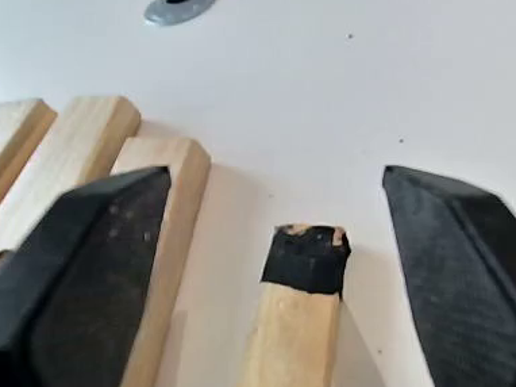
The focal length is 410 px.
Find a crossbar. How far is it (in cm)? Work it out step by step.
Location: (300, 361)
Endpoints: (248, 344), (334, 356)
Span in the image = √((334 − 248)² + (356 − 344)²) = 87 px
Actual span ≈ 2.4 cm
Distance from the camera = focal length × actual span ÷ span in the image = 410 × 2.4 ÷ 87 = 11.3 cm
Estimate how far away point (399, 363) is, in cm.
11.4
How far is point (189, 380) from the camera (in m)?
0.125
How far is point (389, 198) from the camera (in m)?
0.099
